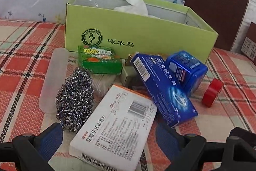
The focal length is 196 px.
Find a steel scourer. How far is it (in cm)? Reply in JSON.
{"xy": [75, 100], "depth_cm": 20.3}
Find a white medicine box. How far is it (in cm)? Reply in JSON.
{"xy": [114, 134], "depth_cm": 19.0}
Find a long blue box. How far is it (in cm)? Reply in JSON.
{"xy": [161, 87], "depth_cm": 23.5}
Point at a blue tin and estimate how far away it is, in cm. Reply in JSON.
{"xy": [186, 68], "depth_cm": 26.5}
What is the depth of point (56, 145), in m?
0.118
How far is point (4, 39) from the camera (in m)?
0.336
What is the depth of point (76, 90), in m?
0.210
